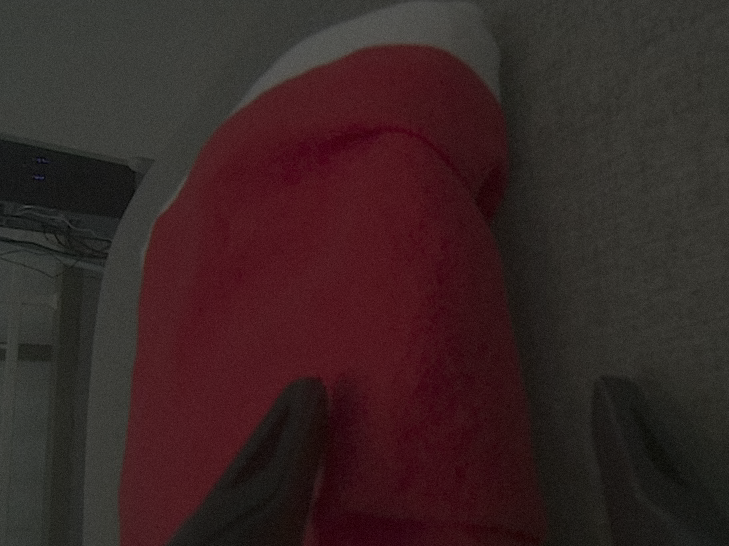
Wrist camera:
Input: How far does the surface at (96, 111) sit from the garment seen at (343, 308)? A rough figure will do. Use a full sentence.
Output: The real-world distance between the garment seen at (343, 308) and the surface at (96, 111) is approximately 105 cm.
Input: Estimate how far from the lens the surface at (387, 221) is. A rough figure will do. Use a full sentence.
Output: From the viewpoint of this photo, the surface at (387, 221) is 11 cm away.
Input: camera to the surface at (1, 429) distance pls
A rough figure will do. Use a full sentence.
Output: From the viewpoint of this photo, the surface at (1, 429) is 264 cm away.
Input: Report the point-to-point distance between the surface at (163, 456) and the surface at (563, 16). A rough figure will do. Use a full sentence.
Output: Measured in 3D, the distance from the surface at (163, 456) to the surface at (563, 16) is 14 cm.
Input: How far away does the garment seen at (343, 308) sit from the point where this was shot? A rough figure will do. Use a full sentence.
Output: The camera's distance to the garment seen at (343, 308) comes out to 11 cm.
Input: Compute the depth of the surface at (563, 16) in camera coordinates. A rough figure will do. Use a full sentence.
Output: The image puts the surface at (563, 16) at a depth of 13 cm.
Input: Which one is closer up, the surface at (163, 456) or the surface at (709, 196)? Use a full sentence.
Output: Comparing the surface at (163, 456) and the surface at (709, 196), the smaller distance from the camera belongs to the surface at (709, 196).
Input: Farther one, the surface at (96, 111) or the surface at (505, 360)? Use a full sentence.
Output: Of the surface at (96, 111) and the surface at (505, 360), the camera is farther from the surface at (96, 111).
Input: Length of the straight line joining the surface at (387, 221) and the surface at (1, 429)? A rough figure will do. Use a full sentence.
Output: Between the surface at (387, 221) and the surface at (1, 429), the distance is 295 cm.
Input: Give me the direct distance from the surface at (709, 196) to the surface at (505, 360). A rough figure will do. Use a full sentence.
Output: From the surface at (709, 196) to the surface at (505, 360) it is 4 cm.
